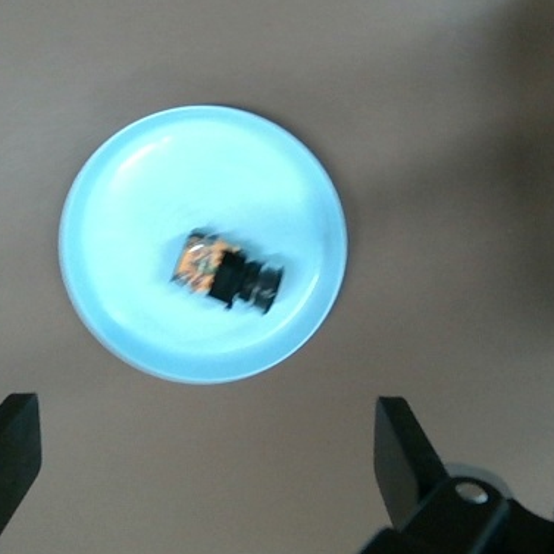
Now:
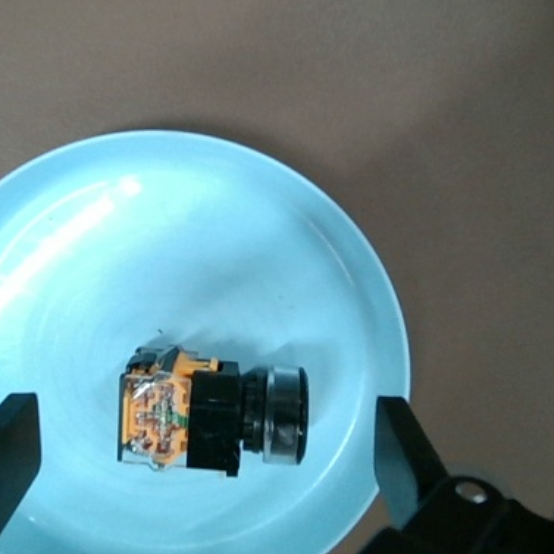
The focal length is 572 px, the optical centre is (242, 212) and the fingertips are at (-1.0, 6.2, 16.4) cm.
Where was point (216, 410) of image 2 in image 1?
[231, 272]
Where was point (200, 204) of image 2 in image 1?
[255, 161]
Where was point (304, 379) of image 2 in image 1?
[281, 274]
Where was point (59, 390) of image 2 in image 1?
[143, 237]
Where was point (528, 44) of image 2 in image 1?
[465, 133]
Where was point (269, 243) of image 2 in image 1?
[286, 194]
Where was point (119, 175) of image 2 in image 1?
[215, 131]
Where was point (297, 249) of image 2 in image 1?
[300, 203]
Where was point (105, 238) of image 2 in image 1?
[195, 162]
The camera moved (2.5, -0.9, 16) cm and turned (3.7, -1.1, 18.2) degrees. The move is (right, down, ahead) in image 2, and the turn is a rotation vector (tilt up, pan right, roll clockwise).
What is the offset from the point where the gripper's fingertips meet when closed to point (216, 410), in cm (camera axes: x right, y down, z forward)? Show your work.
In image 1: (231, 272)
Lens distortion: small
Corrected for the turn = (231, 272) rotated by (-3.7, 1.1, -18.2) degrees = (267, 308)
Disparity in y = 308 − 410 = -102 px
Pixels from centre = 308 − 212 = 96 px
Depth = (focal length × move down − pixels from centre × move ahead) ÷ disparity = (572 × (-0.9) − 96 × 16) ÷ (-102) = (-514.8 − 1536) ÷ (-102) = -2050.8 ÷ (-102) = 20.1 cm
Right of the camera = (x − centre x) × depth ÷ focal length = (216 − 242) × 20.1 ÷ 572 = -0.9 cm
Down from the camera = (y − centre y) × depth ÷ focal length = (410 − 212) × 20.1 ÷ 572 = 7.0 cm
Offset = (right, down, depth) − fingertips = (-0.9, 7.0, 20.1) − (-1.0, 6.2, 16.4) = (0.1, 0.8, 3.7) cm
Is that point where the fingertips would close? no
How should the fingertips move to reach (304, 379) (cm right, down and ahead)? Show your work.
In image 1: (281, 274)
Lens distortion: small
Corrected for the turn = (281, 274) rotated by (-3.7, 1.1, -18.2) degrees = (316, 294)
Disparity in y = 294 − 379 = -85 px
Pixels from centre = 294 − 212 = 82 px
Depth = (focal length × move down − pixels from centre × move ahead) ÷ disparity = (572 × (-0.9) − 82 × 16) ÷ (-85) = (-514.8 − 1312) ÷ (-85) = -1826.8 ÷ (-85) = 21.5 cm
Right of the camera = (x − centre x) × depth ÷ focal length = (304 − 242) × 21.5 ÷ 572 = 2.3 cm
Down from the camera = (y − centre y) × depth ÷ focal length = (379 − 212) × 21.5 ÷ 572 = 6.3 cm
Offset = (right, down, depth) − fingertips = (2.3, 6.3, 21.5) − (-1.0, 6.2, 16.4) = (3.3, 0.1, 5.1) cm
Is that point where the fingertips would close? no
